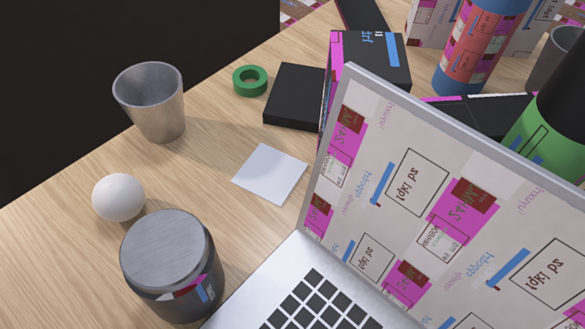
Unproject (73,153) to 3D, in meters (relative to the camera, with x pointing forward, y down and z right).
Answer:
(0.910, -0.026, -0.519)

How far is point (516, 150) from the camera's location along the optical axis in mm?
403

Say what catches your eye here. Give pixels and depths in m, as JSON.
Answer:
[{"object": "tile", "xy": [269, 174], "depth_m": 0.502}, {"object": "jar", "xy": [173, 266], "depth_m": 0.319}, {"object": "cup", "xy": [151, 91], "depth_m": 0.530}]

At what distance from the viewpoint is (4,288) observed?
410mm

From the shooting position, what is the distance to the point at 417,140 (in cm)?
28.6

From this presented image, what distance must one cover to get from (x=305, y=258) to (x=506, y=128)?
290 millimetres

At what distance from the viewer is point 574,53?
0.324 m

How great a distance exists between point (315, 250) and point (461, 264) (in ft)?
0.539

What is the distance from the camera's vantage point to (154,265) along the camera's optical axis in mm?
319

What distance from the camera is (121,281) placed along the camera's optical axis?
418 millimetres

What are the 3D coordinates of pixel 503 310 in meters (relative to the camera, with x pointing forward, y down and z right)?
(0.307, 0.117, 0.169)

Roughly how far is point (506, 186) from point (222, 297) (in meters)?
0.296

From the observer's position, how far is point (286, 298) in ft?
1.307

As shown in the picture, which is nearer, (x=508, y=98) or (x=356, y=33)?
(x=356, y=33)

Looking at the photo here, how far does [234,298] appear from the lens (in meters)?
0.398

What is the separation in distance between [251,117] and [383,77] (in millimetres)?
267

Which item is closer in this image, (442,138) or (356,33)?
(442,138)

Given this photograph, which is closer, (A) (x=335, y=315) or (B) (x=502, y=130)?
(A) (x=335, y=315)
